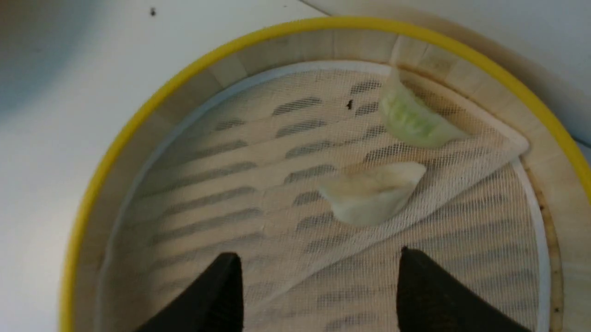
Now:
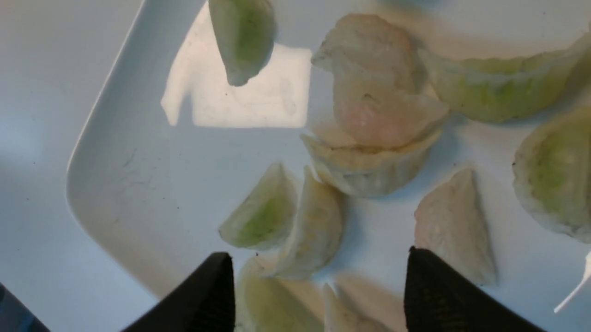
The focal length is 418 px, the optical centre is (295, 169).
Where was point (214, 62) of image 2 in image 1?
out of view
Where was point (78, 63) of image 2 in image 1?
out of view
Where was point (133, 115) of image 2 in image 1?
out of view
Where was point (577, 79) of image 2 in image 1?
out of view
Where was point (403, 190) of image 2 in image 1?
out of view
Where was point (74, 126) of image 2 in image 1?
out of view
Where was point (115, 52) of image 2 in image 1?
out of view
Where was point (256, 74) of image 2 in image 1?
out of view
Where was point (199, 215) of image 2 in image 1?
out of view
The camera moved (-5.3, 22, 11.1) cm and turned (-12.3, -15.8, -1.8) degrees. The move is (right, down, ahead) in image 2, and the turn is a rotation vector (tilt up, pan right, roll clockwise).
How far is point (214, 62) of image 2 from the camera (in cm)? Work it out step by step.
Match in image 1: out of view, so can't triangulate
Depth by eye ≈ 21.1 cm
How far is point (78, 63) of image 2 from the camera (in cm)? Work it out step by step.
Match in image 1: out of view, so can't triangulate
Depth by eye ≈ 23.7 cm
